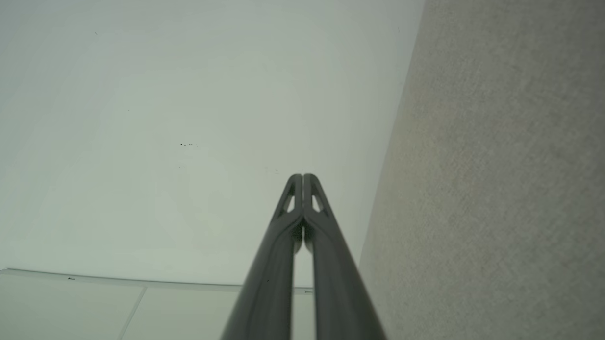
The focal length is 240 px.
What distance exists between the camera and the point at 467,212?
0.652 ft

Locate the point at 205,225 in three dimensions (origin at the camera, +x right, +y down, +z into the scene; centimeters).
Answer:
(-33.8, 19.1, 82.5)

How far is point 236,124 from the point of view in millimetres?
610

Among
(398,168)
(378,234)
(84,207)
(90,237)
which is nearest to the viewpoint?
(398,168)

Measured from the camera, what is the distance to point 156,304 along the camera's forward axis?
0.827 meters

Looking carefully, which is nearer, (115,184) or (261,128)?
(261,128)

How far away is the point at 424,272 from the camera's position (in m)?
0.269

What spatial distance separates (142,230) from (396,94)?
0.947 m

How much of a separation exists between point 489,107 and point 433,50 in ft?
0.381

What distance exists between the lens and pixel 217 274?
945mm

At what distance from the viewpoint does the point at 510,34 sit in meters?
0.154

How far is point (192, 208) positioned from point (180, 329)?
40.0cm

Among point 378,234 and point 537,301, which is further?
point 378,234

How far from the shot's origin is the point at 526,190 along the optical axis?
0.145 metres

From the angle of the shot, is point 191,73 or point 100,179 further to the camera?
point 100,179

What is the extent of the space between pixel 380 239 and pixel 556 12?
1.231ft

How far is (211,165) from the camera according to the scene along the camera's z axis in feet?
2.257

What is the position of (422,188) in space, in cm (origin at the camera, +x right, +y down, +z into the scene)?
(13.9, 2.2, 27.4)

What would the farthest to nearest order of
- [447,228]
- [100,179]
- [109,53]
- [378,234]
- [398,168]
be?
1. [100,179]
2. [109,53]
3. [378,234]
4. [398,168]
5. [447,228]

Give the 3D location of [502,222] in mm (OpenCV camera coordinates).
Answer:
(140, 37, 163)

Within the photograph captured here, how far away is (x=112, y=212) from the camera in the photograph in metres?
0.817

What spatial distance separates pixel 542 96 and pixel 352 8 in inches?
16.54

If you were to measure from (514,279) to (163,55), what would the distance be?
667 mm
